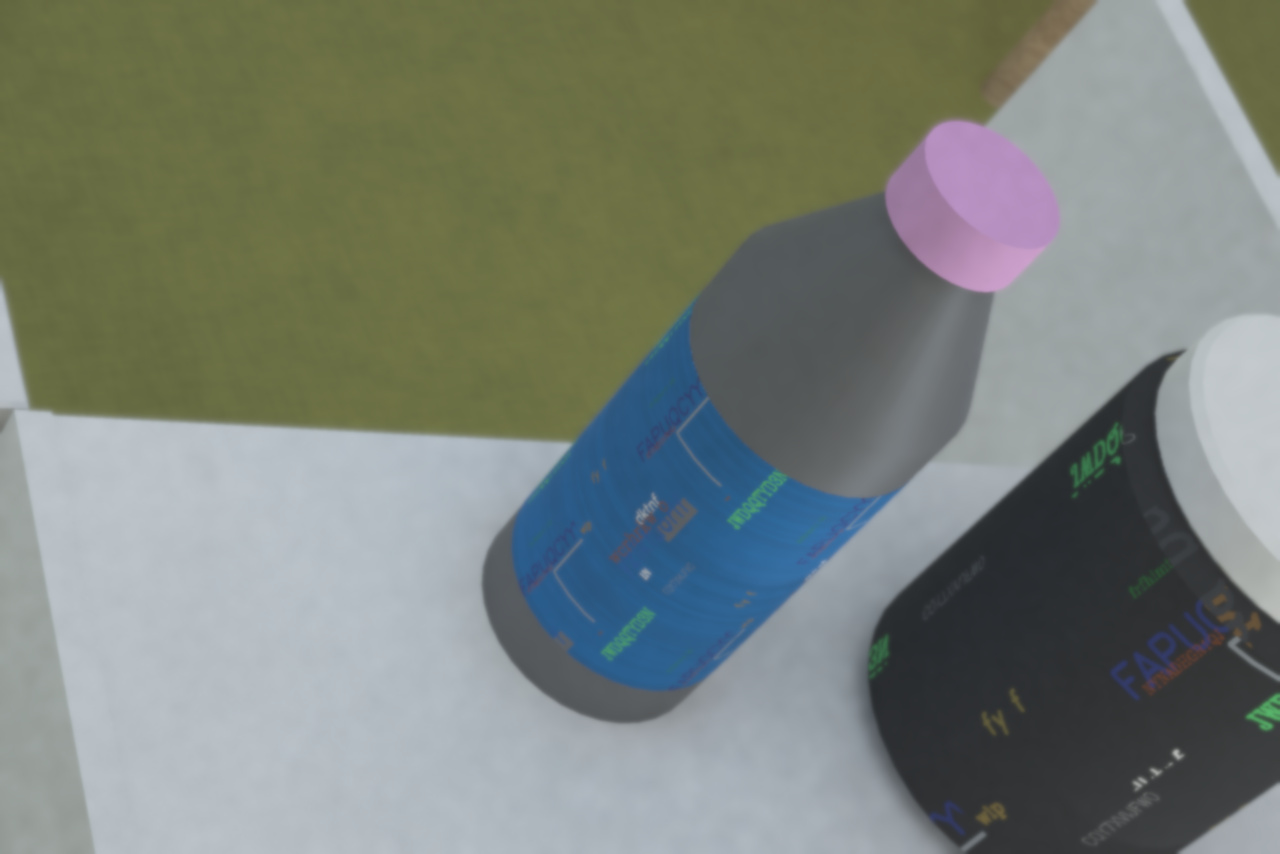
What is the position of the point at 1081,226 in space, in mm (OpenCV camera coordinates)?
(159, -72, 872)

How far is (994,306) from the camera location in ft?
2.98

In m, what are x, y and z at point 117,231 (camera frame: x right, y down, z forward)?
(-0.306, -0.114, 1.422)

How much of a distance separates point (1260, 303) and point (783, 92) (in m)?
1.05

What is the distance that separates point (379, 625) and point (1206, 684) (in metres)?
0.17

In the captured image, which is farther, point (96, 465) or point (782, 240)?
point (96, 465)

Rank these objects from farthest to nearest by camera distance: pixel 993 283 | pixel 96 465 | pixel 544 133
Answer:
pixel 544 133, pixel 96 465, pixel 993 283

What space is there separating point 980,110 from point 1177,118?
1130 mm

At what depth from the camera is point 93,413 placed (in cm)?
133.7

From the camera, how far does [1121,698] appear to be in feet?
1.68

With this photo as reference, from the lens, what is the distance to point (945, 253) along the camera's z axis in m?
0.44

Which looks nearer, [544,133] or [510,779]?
[510,779]

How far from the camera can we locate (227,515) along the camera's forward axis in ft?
1.69

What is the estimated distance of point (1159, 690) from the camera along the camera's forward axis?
0.51 m

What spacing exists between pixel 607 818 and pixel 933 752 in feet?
0.27

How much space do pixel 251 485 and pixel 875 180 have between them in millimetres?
1345

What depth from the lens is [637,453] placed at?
1.600 ft

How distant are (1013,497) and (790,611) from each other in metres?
0.07

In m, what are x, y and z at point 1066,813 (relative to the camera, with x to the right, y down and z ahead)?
(0.094, 0.086, 0.538)

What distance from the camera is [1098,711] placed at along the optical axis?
0.52m

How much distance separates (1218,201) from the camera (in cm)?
82.0

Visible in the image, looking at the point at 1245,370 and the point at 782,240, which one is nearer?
the point at 782,240

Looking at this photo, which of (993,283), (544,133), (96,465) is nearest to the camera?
(993,283)
